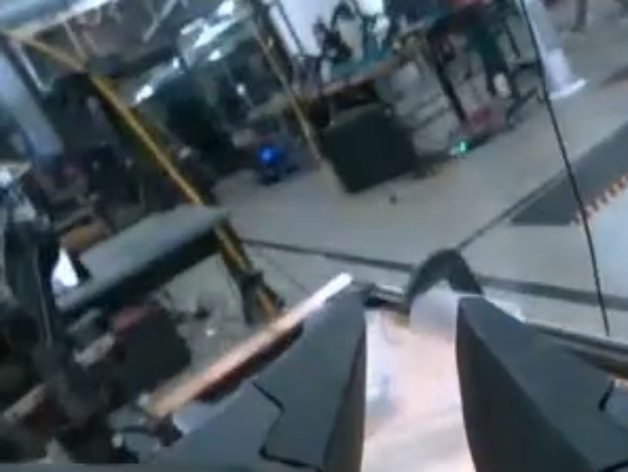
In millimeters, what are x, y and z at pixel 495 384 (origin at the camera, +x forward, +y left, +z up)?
(90, -24, -20)

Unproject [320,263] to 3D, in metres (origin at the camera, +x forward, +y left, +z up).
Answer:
(3.811, -0.043, -0.148)

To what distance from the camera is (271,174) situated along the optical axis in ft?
18.089

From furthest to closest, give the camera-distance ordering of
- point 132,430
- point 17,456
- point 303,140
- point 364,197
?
point 303,140 > point 364,197 > point 132,430 > point 17,456

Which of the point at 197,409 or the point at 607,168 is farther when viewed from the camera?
the point at 607,168

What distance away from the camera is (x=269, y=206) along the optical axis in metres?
5.356

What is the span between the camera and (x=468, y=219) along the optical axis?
3.364 metres

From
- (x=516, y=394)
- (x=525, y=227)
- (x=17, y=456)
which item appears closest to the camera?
(x=516, y=394)

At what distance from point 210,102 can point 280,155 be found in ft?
2.219

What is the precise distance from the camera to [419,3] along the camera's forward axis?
14.053 feet

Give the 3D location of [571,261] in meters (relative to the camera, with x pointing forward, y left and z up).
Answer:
(2.412, -0.927, -0.091)

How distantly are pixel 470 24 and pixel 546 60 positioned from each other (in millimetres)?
608

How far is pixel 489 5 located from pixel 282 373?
501.4cm

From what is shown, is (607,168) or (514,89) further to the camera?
(514,89)

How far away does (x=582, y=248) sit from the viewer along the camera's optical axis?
8.042 feet

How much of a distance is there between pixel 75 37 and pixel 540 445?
548.6cm

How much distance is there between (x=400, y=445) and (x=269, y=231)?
4294 mm

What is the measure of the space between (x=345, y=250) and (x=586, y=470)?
3.760 m

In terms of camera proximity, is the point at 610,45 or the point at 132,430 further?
the point at 610,45

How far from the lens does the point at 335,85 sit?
5.006m

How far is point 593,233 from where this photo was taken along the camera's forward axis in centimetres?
252.5

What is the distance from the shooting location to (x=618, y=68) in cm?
447.7

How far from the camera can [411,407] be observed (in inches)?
24.73
